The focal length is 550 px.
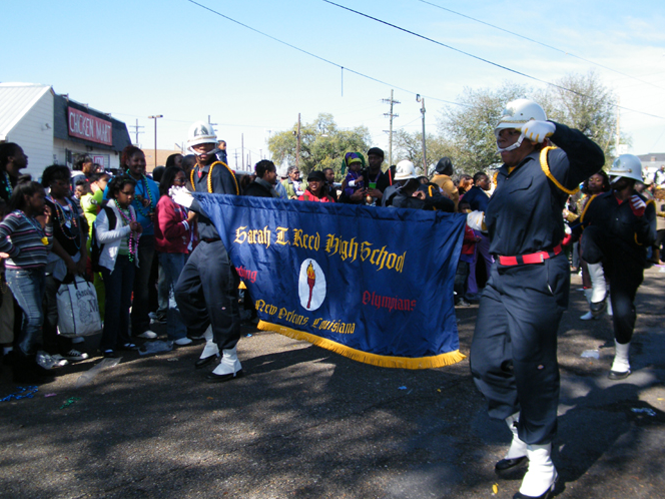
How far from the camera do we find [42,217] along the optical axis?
521 cm

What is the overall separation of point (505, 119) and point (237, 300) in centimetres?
286

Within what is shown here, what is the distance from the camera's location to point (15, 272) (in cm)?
490

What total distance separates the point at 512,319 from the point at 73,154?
2853cm

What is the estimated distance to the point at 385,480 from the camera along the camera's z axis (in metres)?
3.13

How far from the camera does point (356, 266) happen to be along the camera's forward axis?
4479 millimetres

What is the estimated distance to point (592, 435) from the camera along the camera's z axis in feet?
12.4

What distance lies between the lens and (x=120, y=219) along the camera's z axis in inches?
231

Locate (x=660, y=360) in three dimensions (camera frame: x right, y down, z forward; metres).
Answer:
(3.30, 1.11, 5.56)

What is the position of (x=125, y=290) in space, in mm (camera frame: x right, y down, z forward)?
(-2292, 449, 6044)

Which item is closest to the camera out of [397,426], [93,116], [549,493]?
[549,493]

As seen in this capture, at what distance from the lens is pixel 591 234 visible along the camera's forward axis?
541 cm

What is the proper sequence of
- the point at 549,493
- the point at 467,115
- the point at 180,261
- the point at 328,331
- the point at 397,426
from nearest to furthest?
the point at 549,493
the point at 397,426
the point at 328,331
the point at 180,261
the point at 467,115

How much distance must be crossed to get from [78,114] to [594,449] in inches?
1113

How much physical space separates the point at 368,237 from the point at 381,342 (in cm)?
83

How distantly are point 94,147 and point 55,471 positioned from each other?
99.1 ft

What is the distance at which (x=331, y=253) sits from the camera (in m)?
4.64

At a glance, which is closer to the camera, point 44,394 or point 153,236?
point 44,394

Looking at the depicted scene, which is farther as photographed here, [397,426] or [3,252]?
[3,252]

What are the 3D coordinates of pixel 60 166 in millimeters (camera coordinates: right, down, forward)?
(-2818, -857, 5621)

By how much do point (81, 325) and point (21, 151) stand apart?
88.0 inches

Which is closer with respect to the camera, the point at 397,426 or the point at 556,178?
the point at 556,178

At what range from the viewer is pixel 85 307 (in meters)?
5.31
